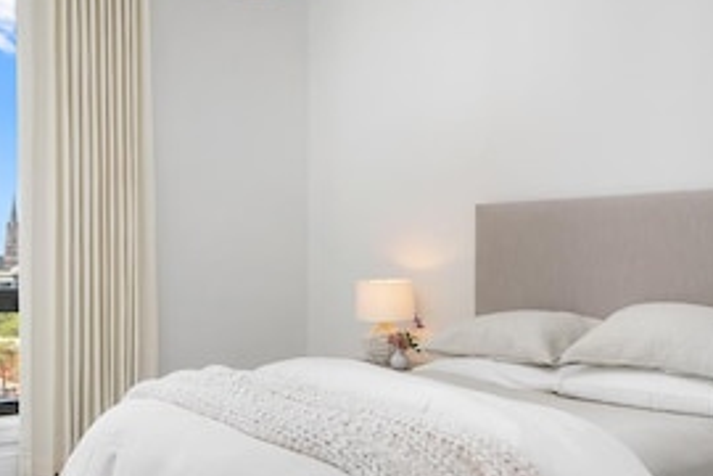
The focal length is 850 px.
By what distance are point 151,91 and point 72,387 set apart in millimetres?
1518

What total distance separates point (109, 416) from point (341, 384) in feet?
2.28

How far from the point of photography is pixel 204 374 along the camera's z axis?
8.64 feet

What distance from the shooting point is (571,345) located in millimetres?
3107

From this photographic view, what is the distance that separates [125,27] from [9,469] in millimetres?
2157

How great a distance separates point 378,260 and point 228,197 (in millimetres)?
891

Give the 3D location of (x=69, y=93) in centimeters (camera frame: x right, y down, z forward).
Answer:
(-134, -66, 394)

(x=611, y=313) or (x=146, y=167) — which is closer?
(x=611, y=313)

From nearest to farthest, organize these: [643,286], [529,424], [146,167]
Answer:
[529,424]
[643,286]
[146,167]

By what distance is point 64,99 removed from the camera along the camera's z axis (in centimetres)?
391

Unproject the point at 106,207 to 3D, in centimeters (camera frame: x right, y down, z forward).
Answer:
(-120, -14, 405)

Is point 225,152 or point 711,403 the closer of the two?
point 711,403

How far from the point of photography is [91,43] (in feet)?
13.2

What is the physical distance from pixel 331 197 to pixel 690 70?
7.04 feet

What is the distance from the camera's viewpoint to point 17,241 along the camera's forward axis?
13.0ft

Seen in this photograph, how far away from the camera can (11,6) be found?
13.6ft

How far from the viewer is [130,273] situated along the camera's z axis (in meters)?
4.12

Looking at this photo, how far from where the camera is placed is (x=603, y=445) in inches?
77.1

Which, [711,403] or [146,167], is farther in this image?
[146,167]

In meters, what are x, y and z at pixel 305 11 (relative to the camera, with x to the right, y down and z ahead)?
(-0.31, -1.30, 5.00)

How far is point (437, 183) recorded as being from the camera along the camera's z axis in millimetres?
4234

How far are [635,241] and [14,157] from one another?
286 cm

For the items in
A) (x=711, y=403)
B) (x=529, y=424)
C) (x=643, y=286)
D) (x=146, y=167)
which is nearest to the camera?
(x=529, y=424)
